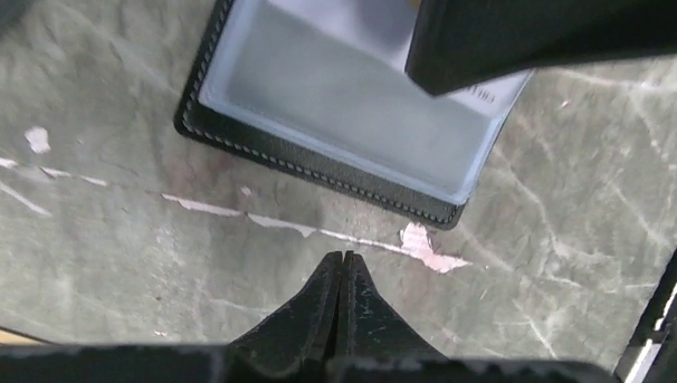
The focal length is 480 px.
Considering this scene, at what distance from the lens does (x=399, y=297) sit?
187 millimetres

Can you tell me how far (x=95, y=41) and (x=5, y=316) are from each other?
0.091 m

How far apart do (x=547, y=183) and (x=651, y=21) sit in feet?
0.354

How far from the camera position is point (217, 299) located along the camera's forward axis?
17.0cm

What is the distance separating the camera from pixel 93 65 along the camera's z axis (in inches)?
5.60

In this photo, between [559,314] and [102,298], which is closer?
[102,298]

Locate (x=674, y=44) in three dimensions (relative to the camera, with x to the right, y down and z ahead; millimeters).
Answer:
(60, -27, 83)

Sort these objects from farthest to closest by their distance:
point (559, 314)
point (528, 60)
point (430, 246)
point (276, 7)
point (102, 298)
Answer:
1. point (559, 314)
2. point (430, 246)
3. point (102, 298)
4. point (276, 7)
5. point (528, 60)

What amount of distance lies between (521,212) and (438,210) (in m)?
0.037

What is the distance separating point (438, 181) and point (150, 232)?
9.9 centimetres

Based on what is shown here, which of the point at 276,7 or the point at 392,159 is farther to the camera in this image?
the point at 392,159

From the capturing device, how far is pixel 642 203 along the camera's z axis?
200 mm

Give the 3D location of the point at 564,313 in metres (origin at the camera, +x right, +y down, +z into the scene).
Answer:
(0.101, 0.054, 0.208)

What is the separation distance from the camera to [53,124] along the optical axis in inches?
5.68

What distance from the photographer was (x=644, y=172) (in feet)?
0.642

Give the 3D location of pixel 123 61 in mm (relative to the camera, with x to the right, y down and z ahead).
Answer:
(-62, -37, 143)

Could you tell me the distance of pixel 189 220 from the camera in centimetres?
16.1

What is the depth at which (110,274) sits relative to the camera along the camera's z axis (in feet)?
0.524

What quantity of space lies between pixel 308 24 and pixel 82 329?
124 millimetres

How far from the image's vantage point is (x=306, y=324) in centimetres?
8.9

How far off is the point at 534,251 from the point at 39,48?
0.607 ft

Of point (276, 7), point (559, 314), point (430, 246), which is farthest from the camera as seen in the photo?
point (559, 314)
